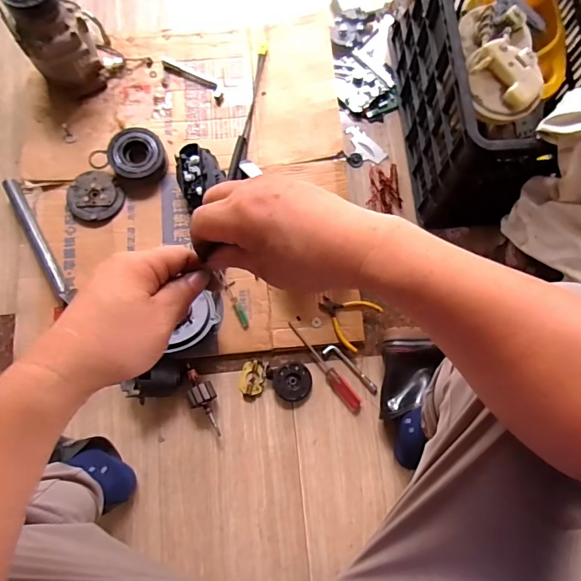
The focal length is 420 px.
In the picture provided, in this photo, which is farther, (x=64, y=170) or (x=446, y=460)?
(x=64, y=170)

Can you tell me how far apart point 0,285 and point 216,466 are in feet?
1.750

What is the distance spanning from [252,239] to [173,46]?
0.898 metres

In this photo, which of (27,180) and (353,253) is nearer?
(353,253)

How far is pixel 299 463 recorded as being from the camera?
72.2cm

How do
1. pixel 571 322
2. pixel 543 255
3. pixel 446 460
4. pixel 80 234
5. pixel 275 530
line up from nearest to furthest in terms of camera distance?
pixel 571 322 < pixel 446 460 < pixel 543 255 < pixel 275 530 < pixel 80 234

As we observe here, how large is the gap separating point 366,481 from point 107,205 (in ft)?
2.364

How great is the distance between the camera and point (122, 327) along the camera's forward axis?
10.13 inches

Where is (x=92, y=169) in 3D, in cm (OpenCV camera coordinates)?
(-39.8, -24.2, 90.0)

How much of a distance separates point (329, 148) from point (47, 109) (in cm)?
60.1

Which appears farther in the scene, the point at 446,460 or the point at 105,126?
the point at 105,126

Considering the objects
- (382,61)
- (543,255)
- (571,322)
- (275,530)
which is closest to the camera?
(571,322)

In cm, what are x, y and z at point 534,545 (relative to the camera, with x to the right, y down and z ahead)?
(19.3, 20.2, 30.0)

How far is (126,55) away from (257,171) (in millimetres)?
409

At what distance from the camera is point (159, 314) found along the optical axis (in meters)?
0.276

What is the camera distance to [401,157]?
87.8 centimetres

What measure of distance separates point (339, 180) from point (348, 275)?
0.622 meters

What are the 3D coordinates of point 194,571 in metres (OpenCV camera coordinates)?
(-0.159, 0.471, 0.672)

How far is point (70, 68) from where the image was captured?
2.960ft

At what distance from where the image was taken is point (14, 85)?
3.161 ft

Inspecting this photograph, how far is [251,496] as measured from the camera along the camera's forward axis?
709 millimetres

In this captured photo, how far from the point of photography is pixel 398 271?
0.251m

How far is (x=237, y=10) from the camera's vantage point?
1.000 metres
